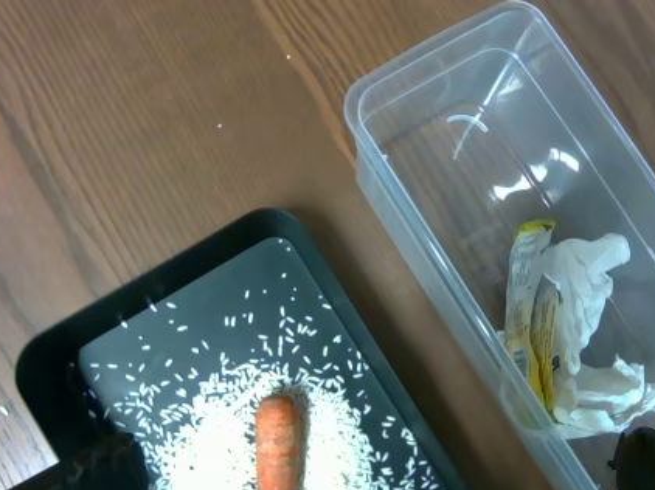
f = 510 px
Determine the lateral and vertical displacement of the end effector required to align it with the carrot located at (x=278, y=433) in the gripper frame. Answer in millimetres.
Aligning the claw with the carrot located at (x=278, y=433) in the end effector's frame takes 60 mm left and 150 mm down.
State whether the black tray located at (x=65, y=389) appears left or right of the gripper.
The lateral correction needed for the black tray located at (x=65, y=389) is to the left.
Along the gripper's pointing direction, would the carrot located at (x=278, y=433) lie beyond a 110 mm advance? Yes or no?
Yes.
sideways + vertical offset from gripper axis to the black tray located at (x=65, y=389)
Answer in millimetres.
In the gripper frame, pointing the fingers straight at the black tray located at (x=65, y=389) calls for a shift of 198 mm left and 131 mm down.
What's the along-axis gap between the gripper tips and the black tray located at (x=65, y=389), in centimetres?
For the fingertips to be even with the black tray located at (x=65, y=389), the arm must advance 18.4 cm.
